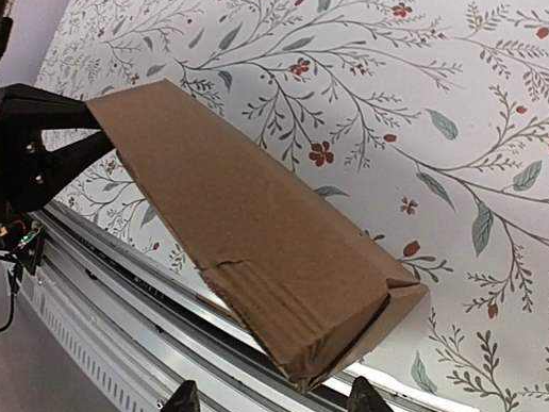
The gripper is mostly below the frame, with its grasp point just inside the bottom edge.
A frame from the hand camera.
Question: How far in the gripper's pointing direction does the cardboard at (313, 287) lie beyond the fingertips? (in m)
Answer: 0.025m

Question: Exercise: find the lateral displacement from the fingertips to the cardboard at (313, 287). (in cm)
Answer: right by 1.3cm

